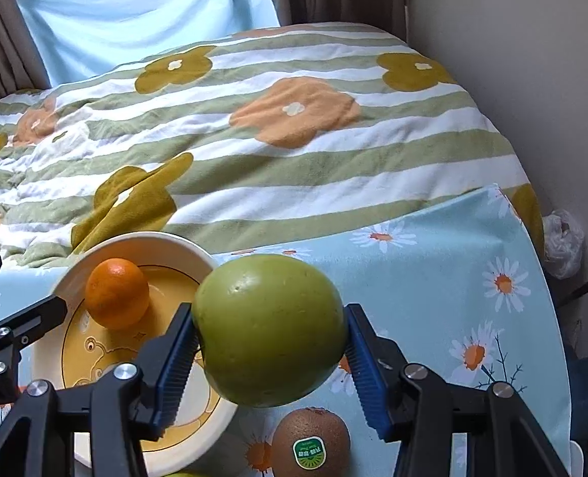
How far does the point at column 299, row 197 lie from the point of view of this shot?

543 millimetres

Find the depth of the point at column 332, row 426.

166 millimetres

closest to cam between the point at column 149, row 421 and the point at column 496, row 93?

the point at column 149, row 421

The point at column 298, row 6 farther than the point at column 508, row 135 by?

323 millimetres

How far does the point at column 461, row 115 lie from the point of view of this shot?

571 millimetres

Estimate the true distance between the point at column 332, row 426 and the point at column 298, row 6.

1369 millimetres

